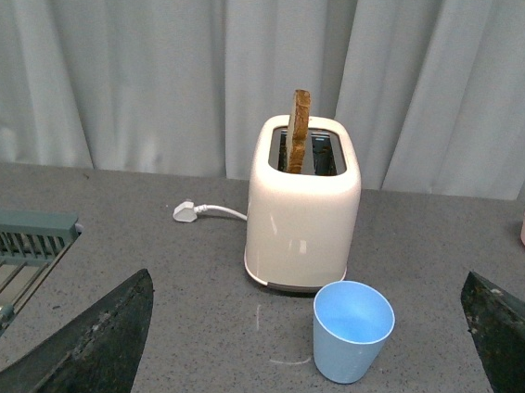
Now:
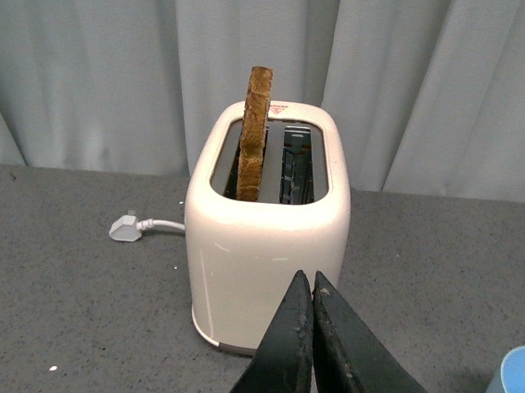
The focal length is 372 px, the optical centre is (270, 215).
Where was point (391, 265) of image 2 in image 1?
[389, 240]
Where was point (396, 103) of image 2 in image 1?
[391, 118]
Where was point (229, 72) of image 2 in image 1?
[263, 95]
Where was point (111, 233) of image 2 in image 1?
[175, 214]
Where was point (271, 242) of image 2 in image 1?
[310, 200]
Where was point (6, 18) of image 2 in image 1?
[96, 55]
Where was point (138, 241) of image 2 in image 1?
[194, 222]
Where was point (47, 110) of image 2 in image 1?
[116, 124]
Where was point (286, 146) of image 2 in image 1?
[312, 146]
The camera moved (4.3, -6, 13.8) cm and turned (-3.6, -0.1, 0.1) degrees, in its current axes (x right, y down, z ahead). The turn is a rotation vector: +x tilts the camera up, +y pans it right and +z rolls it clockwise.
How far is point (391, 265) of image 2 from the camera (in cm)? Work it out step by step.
Same point in image 1: (389, 240)
Lens distortion: small
Corrected for the turn = (389, 240) rotated by (3.6, 0.1, -0.1) degrees = (389, 216)
Parallax in y = 216 - 265 = -49 px
Pixels from centre = 216 - 215 = 1 px
Depth = (focal length × move down - pixels from centre × move ahead) / parallax = (372 × (-6) - 1 × 13.8) / (-49) = (-2232 - 13.8) / (-49) = -2245.8 / (-49) = 45.8 cm
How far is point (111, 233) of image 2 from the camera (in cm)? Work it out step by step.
Same point in image 1: (175, 214)
Lens distortion: small
Corrected for the turn = (175, 214) rotated by (3.6, 0.1, -0.1) degrees = (175, 191)
Parallax in x = 175 - 111 = 64 px
Pixels from centre = 175 - 270 = -95 px
Depth = (focal length × move right - pixels from centre × move ahead) / parallax = (372 × 4.3 - (-95) × 13.8) / 64 = (1599.6 - (-1311)) / 64 = 2910.6 / 64 = 45.5 cm
